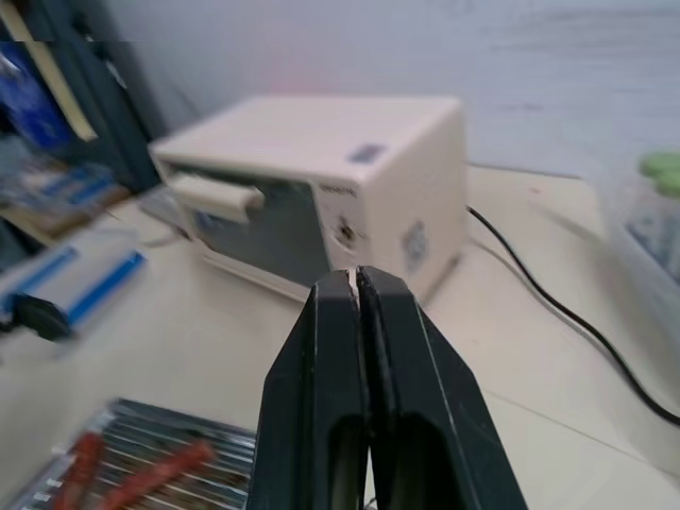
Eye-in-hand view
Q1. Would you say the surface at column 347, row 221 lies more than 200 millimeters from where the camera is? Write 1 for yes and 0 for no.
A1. 1

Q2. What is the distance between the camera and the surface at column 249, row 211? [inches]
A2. 17.9 inches

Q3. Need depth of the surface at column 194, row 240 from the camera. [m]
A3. 0.582 meters

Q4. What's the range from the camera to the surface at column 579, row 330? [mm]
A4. 410 millimeters

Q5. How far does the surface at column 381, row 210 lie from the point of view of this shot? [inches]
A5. 14.3 inches

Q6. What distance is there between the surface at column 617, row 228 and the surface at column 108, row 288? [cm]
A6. 63.2 centimeters

